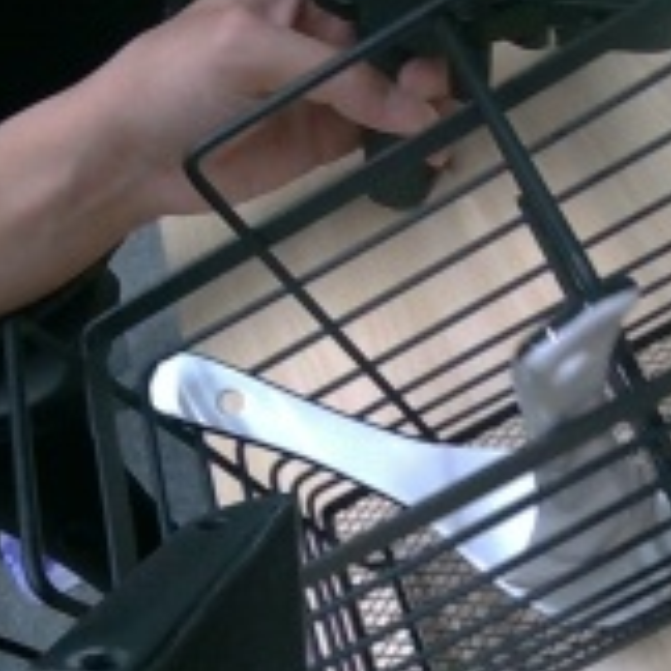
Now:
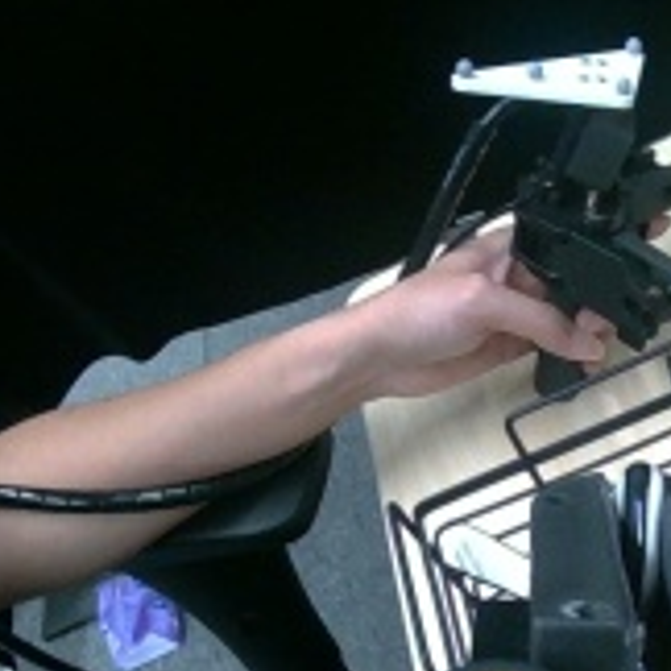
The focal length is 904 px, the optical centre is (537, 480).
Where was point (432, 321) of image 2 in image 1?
[181, 82]
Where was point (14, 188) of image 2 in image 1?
out of view
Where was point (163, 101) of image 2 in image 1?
out of view
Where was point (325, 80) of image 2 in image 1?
out of view
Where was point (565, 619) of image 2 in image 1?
on the gripper
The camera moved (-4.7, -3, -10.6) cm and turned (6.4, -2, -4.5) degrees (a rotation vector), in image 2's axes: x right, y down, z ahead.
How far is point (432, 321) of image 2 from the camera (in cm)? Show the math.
In image 1: (181, 82)
Lens distortion: small
Corrected for the turn = (181, 82) rotated by (-6.4, 2, 4.5) degrees = (258, 178)
Disparity in x = 258 − 432 = -174 px
Pixels from centre = 258 − 537 = -279 px
Depth = (focal length × move right − pixels from centre × move ahead) ÷ disparity = (904 × (-4.7) − (-279) × (-10.6)) ÷ (-174) = (-4248.8 − 2957.4) ÷ (-174) = -7206.2 ÷ (-174) = 41.4 cm
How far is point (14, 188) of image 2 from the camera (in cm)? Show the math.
In image 1: out of view, so can't triangulate
Depth by eye ≈ 112.6 cm
